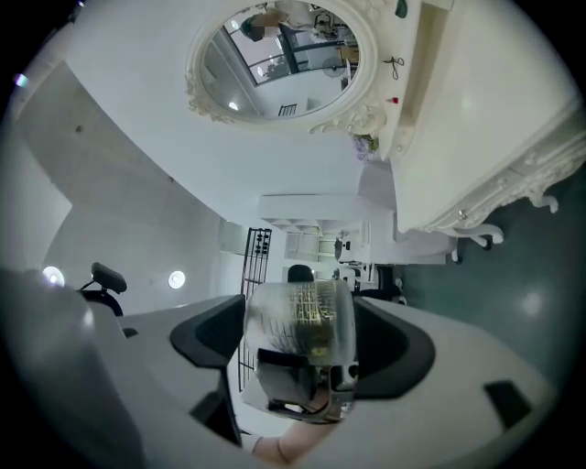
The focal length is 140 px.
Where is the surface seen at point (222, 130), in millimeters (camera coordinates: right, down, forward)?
(-377, -514, 560)

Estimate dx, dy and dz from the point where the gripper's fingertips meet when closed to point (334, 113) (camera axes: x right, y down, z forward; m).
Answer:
(0.151, -0.504, 0.315)

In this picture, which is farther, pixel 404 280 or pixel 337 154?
pixel 404 280

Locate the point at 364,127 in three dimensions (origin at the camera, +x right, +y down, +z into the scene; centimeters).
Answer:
(28.1, -42.9, 45.8)

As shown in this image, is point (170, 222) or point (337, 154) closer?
point (337, 154)

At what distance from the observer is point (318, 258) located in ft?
11.605

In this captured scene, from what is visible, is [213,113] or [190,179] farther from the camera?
[190,179]

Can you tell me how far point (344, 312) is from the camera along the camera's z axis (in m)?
0.090

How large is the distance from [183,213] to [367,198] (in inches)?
177.94

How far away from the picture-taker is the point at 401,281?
164.4 centimetres

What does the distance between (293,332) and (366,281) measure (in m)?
1.769

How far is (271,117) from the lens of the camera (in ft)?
1.671

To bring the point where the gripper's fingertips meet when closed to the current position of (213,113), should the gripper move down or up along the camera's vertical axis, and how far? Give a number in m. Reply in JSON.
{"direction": "up", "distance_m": 0.552}

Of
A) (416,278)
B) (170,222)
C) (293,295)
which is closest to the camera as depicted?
(293,295)

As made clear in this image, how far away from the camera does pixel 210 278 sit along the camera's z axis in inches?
159.05

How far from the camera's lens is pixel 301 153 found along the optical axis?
2.399 ft

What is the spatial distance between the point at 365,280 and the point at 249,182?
1.707 m

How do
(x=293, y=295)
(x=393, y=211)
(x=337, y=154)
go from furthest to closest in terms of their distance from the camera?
(x=393, y=211), (x=337, y=154), (x=293, y=295)

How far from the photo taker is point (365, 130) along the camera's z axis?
1.551ft

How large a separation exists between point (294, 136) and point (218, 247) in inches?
184.49

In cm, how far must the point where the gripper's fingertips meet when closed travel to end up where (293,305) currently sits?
1.2

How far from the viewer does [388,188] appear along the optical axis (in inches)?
32.92

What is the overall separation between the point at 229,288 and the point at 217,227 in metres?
2.033

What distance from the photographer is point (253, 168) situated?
92.4cm

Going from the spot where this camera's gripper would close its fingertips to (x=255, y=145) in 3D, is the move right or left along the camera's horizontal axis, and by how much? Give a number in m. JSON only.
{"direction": "left", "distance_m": 0.219}

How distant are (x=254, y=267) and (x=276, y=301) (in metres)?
4.025

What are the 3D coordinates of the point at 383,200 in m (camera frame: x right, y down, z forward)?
(0.703, -0.259, 1.006)
